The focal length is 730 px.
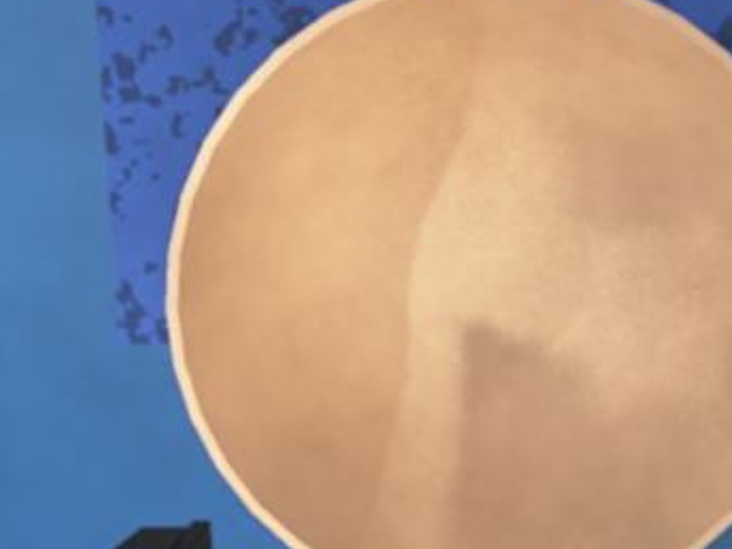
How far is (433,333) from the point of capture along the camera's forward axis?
0.28 m

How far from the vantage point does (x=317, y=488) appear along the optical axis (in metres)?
0.24

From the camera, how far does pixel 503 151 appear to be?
0.863 feet

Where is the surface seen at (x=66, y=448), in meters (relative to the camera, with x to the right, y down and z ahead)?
(-0.116, 0.069, 0.314)

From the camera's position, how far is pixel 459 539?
0.24 metres

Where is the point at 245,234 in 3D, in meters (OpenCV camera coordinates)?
(-0.037, -0.013, 0.241)

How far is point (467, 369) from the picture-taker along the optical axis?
28.1 centimetres

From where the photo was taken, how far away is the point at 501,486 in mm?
260

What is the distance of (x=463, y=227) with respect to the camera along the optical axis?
0.892 ft

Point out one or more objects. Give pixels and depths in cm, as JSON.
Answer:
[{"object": "bowl", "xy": [499, 291], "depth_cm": 27.4}]

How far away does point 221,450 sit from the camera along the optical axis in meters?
0.22
